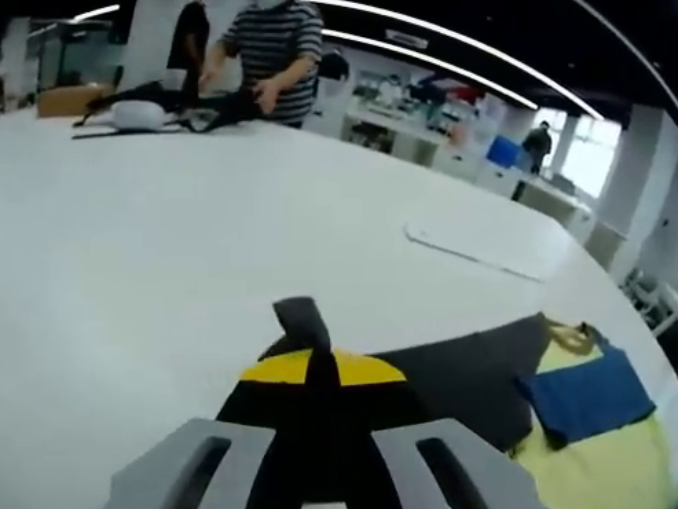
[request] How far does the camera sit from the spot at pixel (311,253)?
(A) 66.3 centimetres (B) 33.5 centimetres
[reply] (B) 33.5 centimetres
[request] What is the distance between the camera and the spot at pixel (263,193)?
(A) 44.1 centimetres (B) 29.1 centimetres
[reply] (A) 44.1 centimetres
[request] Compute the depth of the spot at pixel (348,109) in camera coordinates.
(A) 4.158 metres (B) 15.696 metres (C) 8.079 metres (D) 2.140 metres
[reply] (D) 2.140 metres
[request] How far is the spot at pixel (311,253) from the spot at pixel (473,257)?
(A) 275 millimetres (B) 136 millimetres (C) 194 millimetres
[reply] (A) 275 millimetres
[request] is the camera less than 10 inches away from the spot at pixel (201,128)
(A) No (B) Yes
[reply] (A) No
